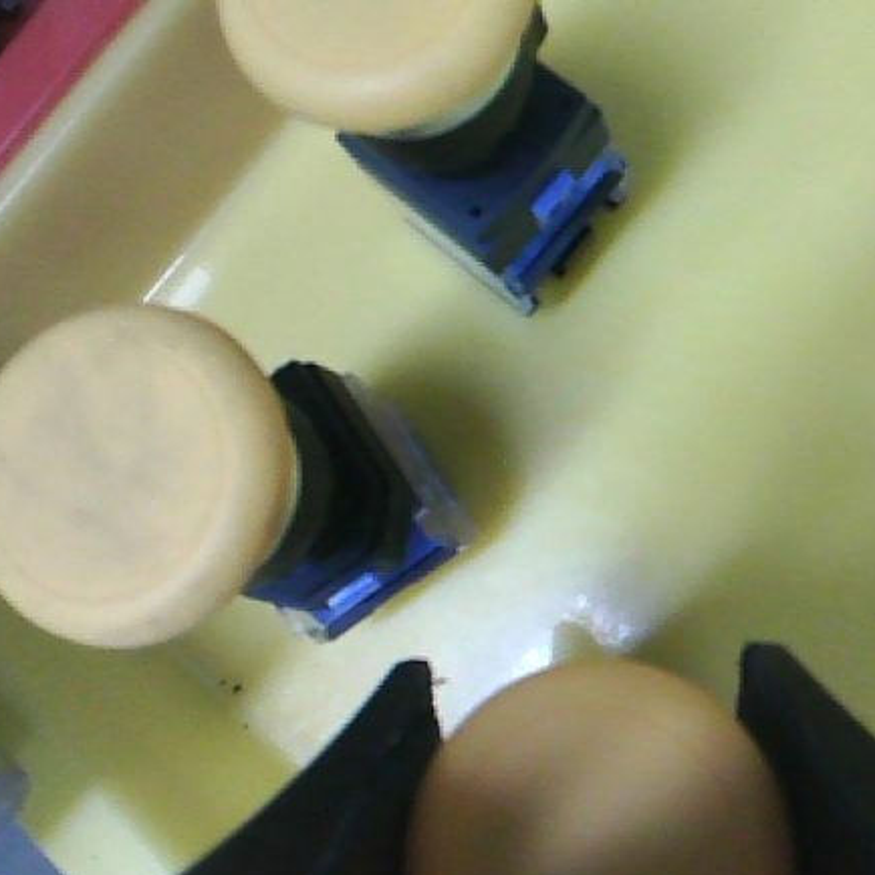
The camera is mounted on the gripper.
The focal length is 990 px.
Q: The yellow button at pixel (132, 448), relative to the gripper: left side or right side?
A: From what I can see, left.
